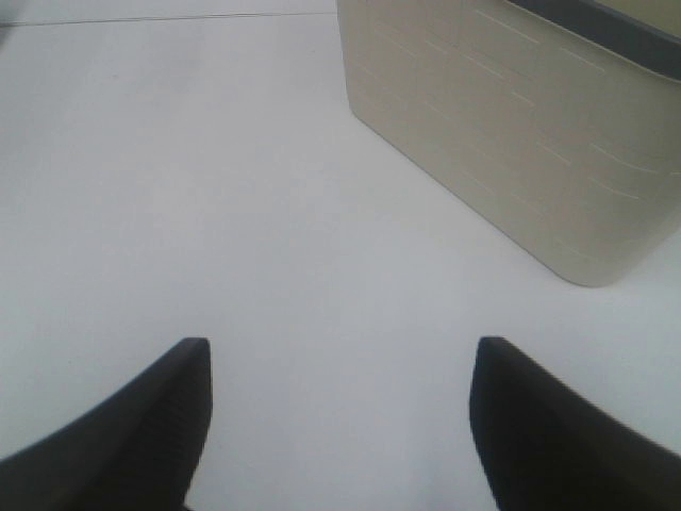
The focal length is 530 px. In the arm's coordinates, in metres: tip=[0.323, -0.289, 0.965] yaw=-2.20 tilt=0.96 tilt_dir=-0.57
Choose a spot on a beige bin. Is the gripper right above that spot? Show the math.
Beige bin: pixel (521, 139)
Going straight down, the gripper lands: below the picture
Offset right in the picture ≈ 0.116 m
Offset up in the picture ≈ 0.212 m
Picture right, in the arm's axes = (cos(yaw), sin(yaw)) = (cos(-2.20), sin(-2.20)) = (-0.589, -0.808)
Picture up, in the arm's axes = (-sin(yaw), cos(yaw)) = (0.808, -0.589)
Move = offset right × picture right + offset up × picture up = 0.116 × (-0.589, -0.808) + 0.212 × (0.808, -0.589) = (0.103, -0.219) m
Target = tip + move = (0.323, -0.289) + (0.103, -0.219) = (0.426, -0.508) m
Distance to move = √(0.103² + (-0.219)²) = 0.242 m
Lined up (within 0.02 m)? 0.242 ≥ 0.02, so no
